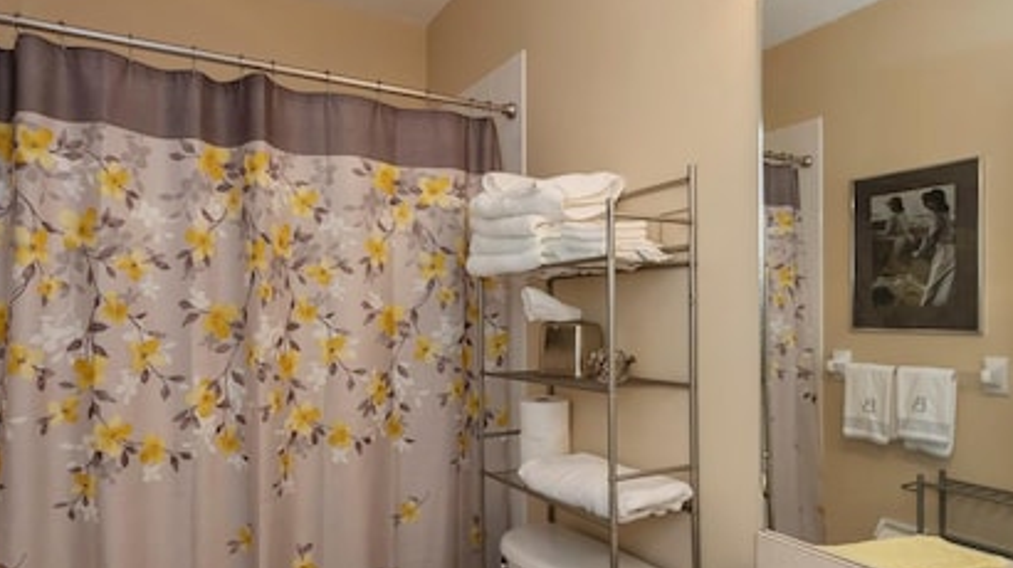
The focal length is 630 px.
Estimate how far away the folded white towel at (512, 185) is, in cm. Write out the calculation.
Edges: (481, 182), (536, 186)
Real size ≈ 13.4 cm
Size in pixels = √((536 − 481)² + (186 − 182)²) = 55 px
Distance = focal length × real size ÷ size in pixels = 630 × 13.4 ÷ 55 = 153.5 cm
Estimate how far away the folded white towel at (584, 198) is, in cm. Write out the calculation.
Edges: (545, 185), (625, 181)
Real size ≈ 18.0 cm
Size in pixels = √((625 − 545)² + (185 − 181)²) = 80 px
Distance = focal length × real size ÷ size in pixels = 630 × 18.0 ÷ 80 = 141.8 cm
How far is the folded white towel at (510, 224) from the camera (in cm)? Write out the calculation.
Edges: (470, 229), (550, 222)
Real size ≈ 19.1 cm
Size in pixels = √((550 − 470)² + (229 − 222)²) = 80 px
Distance = focal length × real size ÷ size in pixels = 630 × 19.1 ÷ 80 = 150.4 cm
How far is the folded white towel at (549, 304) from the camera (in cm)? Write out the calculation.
Edges: (523, 312), (582, 312)
Real size ≈ 14.4 cm
Size in pixels = 582 − 523 = 59 px
Distance = focal length × real size ÷ size in pixels = 630 × 14.4 ÷ 59 = 153.8 cm
